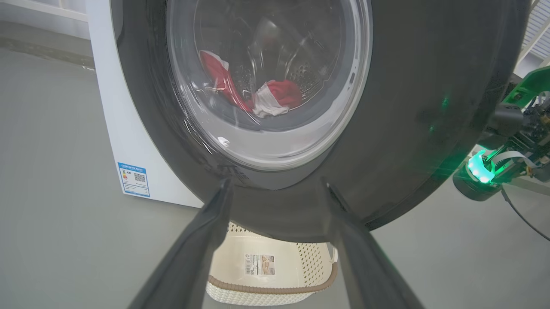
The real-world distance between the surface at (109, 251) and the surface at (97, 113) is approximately 638 millimetres.
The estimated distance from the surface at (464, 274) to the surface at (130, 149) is 1053 millimetres.
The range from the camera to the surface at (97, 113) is 835 millimetres.
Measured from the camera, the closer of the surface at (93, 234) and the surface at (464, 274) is the surface at (93, 234).
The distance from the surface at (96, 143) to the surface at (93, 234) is 371 millimetres.
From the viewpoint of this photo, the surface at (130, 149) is 476 millimetres away.
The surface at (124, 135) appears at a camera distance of 452 millimetres.
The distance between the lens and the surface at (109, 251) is 463 millimetres.
